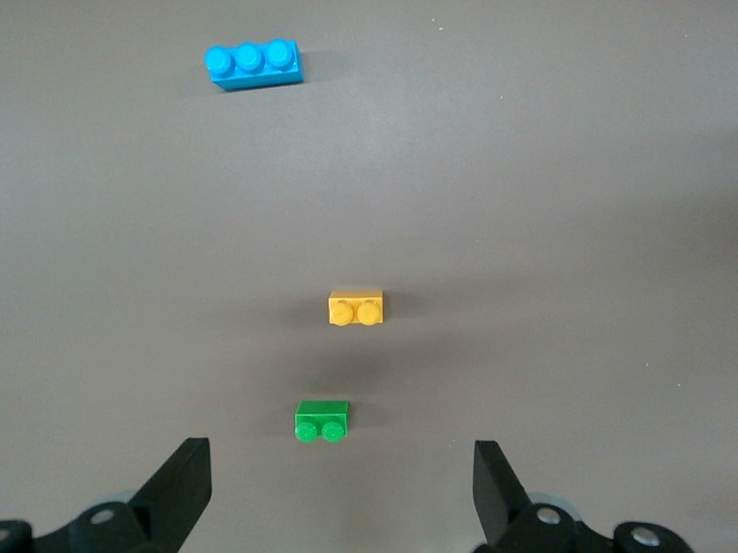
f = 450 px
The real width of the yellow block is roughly 0.037 m.
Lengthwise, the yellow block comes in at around 0.060 m.
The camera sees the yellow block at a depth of 0.505 m.
